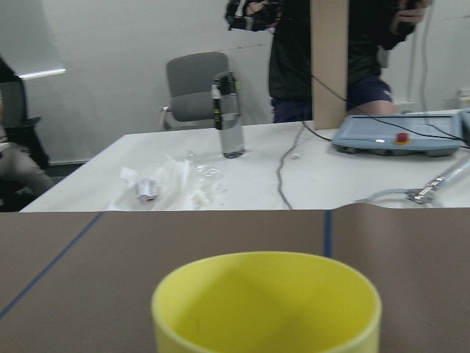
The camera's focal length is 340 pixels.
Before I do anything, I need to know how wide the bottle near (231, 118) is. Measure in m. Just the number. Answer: 0.07
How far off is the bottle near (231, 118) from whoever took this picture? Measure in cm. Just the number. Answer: 97
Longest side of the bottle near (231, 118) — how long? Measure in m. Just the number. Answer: 0.24
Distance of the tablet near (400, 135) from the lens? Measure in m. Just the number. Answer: 0.85
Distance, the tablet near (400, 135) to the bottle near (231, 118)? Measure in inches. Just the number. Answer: 17
